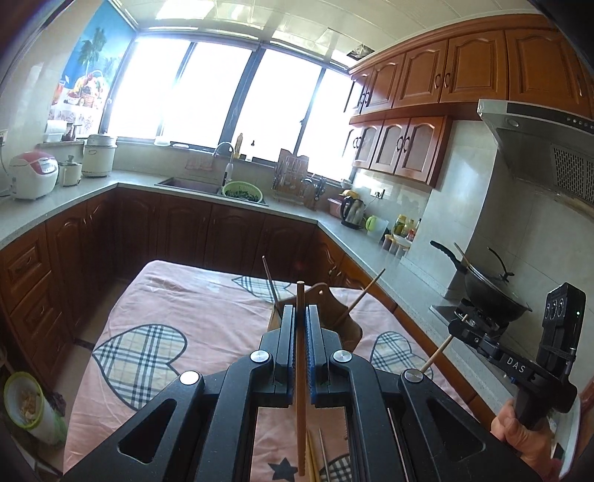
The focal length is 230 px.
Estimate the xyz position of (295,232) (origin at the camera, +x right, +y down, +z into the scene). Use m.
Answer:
(-0.037, -0.150, 1.573)

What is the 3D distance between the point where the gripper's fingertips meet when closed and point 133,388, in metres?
0.333

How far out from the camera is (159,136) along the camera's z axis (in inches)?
61.88

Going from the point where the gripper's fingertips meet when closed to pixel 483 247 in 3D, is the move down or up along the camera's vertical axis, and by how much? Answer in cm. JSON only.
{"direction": "up", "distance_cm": 6.4}

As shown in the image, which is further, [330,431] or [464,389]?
[464,389]

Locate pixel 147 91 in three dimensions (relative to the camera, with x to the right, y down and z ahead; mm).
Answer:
(-1463, -1552, 1375)

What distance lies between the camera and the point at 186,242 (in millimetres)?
1405

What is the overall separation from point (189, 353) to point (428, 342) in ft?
2.184

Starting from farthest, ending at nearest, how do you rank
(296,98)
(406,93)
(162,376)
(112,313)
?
(296,98)
(406,93)
(112,313)
(162,376)

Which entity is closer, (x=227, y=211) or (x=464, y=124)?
(x=464, y=124)

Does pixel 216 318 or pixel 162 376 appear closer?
pixel 162 376

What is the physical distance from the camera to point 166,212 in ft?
4.196

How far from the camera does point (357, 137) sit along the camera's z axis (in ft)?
5.747

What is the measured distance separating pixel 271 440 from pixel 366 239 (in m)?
1.377

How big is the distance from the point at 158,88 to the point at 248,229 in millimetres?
1722

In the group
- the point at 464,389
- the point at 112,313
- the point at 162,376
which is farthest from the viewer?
the point at 464,389

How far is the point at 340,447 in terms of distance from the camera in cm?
26.5

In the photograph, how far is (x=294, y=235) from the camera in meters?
1.582

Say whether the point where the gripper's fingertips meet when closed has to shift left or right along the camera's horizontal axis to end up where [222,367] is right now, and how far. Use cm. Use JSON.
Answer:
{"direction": "left", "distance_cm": 14.0}

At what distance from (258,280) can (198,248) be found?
944mm

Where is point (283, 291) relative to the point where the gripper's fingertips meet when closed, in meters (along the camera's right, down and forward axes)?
(-0.052, 0.079, 0.548)

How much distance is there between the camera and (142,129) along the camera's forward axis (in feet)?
5.027

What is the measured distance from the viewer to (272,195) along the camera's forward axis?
1884mm

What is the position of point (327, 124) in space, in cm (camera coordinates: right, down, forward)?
(26.9, -130.0, 201.6)

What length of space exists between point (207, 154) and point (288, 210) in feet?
2.879

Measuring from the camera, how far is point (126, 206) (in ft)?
3.827

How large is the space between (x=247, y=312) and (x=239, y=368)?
49.3 centimetres
